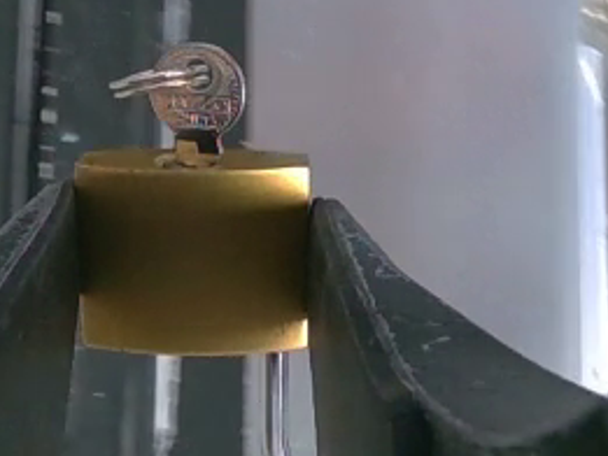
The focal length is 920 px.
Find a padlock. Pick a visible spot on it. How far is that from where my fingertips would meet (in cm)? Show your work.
Where the fingertips would meet: at (202, 216), depth ≈ 14.9 cm
Padlock: at (192, 285), depth ≈ 14.0 cm
Forward = object depth - fingertip depth = 14.0 - 14.9 = -0.9 cm
Right of the fingertips ≈ -0.1 cm
Down from the fingertips ≈ 0.9 cm
Straight-line distance = √(forward² + right² + down²) = √((-0.9)² + (-0.1)² + 0.9²) = 1.3 cm
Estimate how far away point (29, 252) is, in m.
0.112
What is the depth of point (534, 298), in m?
0.659
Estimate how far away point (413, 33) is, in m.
0.566
